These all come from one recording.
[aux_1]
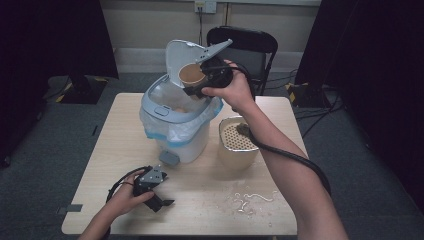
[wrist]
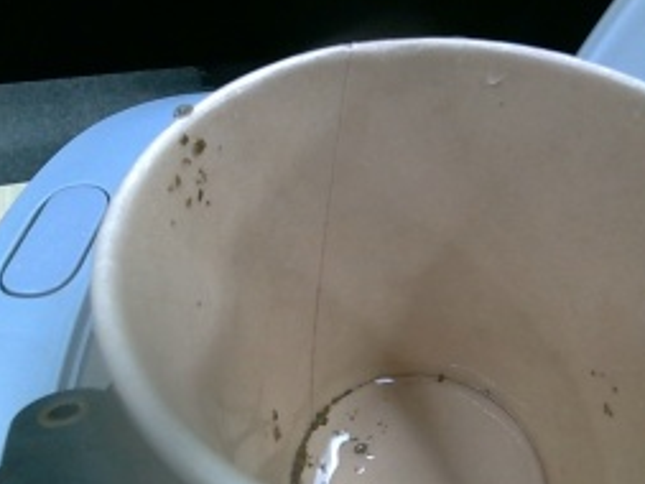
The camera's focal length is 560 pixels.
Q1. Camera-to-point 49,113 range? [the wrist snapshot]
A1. It's about 4.9 feet away.

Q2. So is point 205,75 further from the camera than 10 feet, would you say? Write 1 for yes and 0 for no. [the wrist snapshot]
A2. 0

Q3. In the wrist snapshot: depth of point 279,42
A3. It's roughly 5.3 feet from the lens.

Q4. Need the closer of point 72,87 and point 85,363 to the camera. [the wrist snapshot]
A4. Point 85,363 is nearer.

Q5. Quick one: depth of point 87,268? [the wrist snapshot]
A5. The depth is 0.5 feet.

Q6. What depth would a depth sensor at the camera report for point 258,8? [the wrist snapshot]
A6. It's roughly 5.0 feet from the lens.

